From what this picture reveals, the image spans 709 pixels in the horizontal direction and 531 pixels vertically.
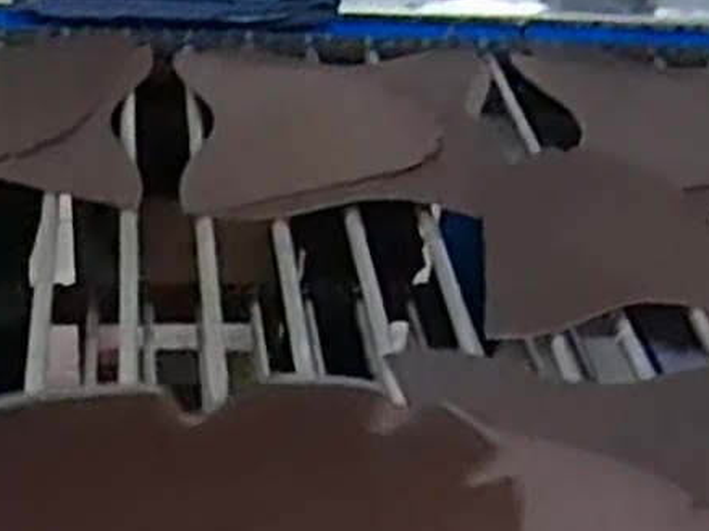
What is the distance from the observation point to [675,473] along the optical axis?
719mm

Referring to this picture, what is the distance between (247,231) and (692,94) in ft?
1.496

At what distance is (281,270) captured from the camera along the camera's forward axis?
898 mm

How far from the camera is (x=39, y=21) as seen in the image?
1.125 m

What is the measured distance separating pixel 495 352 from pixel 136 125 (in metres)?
0.382

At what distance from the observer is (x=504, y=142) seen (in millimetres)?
1042

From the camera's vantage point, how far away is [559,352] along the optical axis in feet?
2.706

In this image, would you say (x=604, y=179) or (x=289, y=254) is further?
(x=604, y=179)

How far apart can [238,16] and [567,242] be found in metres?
0.399

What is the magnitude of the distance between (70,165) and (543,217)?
1.194 ft

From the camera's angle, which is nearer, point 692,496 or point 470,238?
point 692,496

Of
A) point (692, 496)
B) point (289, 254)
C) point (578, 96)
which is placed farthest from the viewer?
point (578, 96)

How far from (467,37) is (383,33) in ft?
0.257

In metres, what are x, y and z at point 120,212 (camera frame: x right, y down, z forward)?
(-0.171, -0.039, 0.910)

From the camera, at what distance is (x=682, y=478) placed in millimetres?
717

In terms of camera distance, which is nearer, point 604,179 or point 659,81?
point 604,179

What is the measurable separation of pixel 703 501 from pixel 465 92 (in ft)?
1.587

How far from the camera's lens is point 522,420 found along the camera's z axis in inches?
29.54

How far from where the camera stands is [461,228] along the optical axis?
36.91 inches

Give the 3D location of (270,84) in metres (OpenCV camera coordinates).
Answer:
(-0.072, -0.155, 1.071)

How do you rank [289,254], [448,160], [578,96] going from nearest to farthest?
[289,254], [448,160], [578,96]

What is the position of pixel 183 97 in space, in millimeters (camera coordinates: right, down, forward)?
(-146, -144, 1068)

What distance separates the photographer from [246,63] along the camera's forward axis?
1116 millimetres
